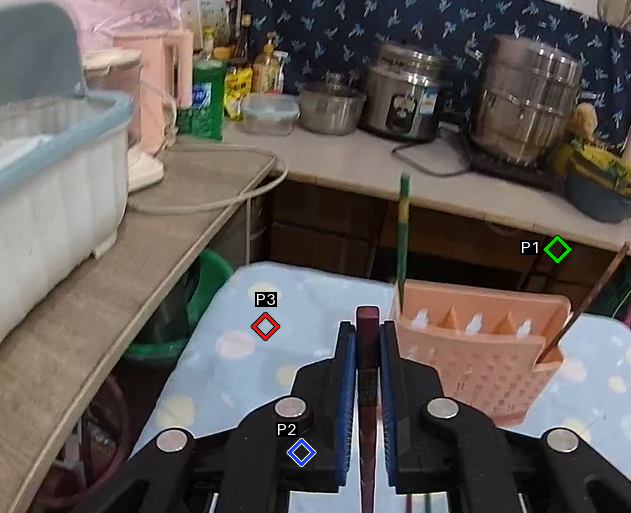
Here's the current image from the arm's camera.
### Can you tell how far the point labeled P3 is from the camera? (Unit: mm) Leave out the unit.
483

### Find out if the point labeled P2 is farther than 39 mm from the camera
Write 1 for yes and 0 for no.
1

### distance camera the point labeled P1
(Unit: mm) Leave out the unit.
873

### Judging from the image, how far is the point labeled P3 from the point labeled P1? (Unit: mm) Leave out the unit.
800

